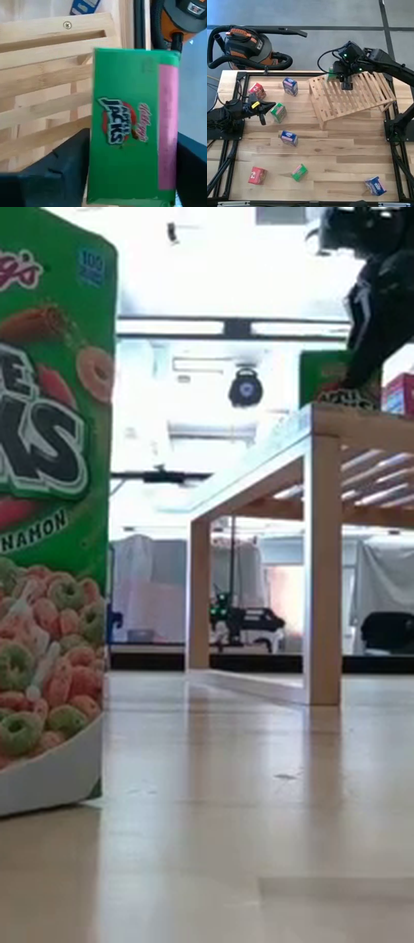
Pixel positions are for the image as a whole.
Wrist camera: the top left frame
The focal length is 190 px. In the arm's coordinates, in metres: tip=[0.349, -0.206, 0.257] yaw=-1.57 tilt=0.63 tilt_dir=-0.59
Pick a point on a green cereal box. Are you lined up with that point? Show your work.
Green cereal box: pixel (133, 124)
Where the gripper would land, going straight down: (130, 135)
Offset right in the picture ≈ -0.012 m
Offset up in the picture ≈ 0.005 m
Picture right, in the arm's axes = (cos(yaw), sin(yaw)) = (cos(-1.57), sin(-1.57)) = (0.001, -1.000)
Picture up, in the arm's axes = (-sin(yaw), cos(yaw)) = (1.000, 0.001)
Move = offset right * picture right + offset up * picture up = -0.012 * (0.001, -1.000) + 0.005 * (1.000, 0.001) = (0.005, 0.012) m
Goal = tip + move = (0.349, -0.206) + (0.005, 0.012) = (0.354, -0.194) m
Distance to move = sqrt(0.005^2 + 0.012^2) = 0.013 m
Lined up (within 0.02 m)? 0.013 < 0.02, so yes
